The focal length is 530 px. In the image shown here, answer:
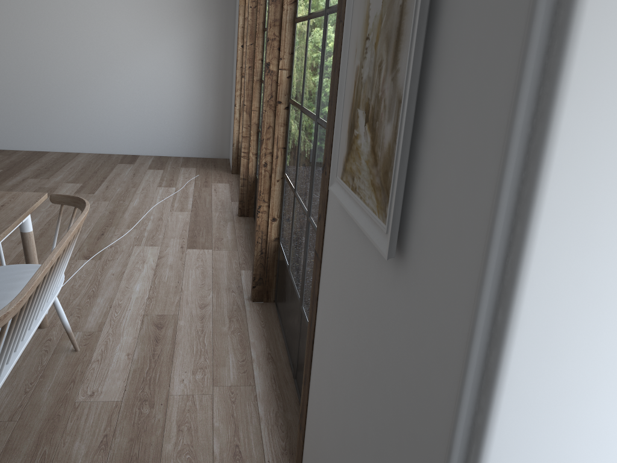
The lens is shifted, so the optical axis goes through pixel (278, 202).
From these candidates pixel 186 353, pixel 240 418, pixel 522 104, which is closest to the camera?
pixel 522 104

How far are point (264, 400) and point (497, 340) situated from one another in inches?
80.2

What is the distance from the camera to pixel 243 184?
4.99 metres

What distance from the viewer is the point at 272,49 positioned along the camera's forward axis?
2967 mm

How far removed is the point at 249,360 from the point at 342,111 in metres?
1.90

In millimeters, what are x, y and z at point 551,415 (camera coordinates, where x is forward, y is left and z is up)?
(599, -308, -239)

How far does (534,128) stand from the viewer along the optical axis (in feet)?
1.70

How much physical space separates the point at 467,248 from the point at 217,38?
7.01 metres

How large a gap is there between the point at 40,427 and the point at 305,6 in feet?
7.34

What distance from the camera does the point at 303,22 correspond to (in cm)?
266

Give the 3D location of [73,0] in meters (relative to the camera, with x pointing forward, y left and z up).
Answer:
(6.84, 2.64, 2.60)

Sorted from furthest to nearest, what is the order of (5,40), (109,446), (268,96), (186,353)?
(5,40) > (268,96) > (186,353) > (109,446)

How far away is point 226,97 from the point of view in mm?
7418

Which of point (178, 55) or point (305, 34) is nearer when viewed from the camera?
point (305, 34)

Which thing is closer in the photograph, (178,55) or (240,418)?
(240,418)

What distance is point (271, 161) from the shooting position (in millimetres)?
3144

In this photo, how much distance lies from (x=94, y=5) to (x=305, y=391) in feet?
21.8

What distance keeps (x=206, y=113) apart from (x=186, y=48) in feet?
2.95

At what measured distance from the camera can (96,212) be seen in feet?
16.1

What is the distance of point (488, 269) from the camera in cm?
57

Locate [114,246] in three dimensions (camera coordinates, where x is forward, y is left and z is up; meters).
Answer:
(4.14, 1.27, -0.34)

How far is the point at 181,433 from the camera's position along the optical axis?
219 cm

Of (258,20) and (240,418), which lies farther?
(258,20)
